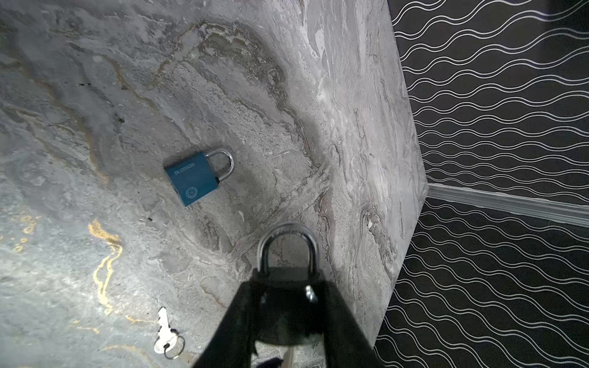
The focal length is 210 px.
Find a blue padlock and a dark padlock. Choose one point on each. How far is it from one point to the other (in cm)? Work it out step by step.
Blue padlock: pixel (195, 177), depth ≈ 18.8 cm
Dark padlock: pixel (287, 312), depth ≈ 8.2 cm
Gap in the image plane ≈ 9.7 cm
Depth gap = 18.8 − 8.2 = 10.6 cm
Straight-line distance = √(gap in the image plane² + depth gap²) = √(9.7² + 10.6²) = 14.4 cm
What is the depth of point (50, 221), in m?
0.141
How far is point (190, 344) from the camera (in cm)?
21.7
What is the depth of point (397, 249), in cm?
59.3
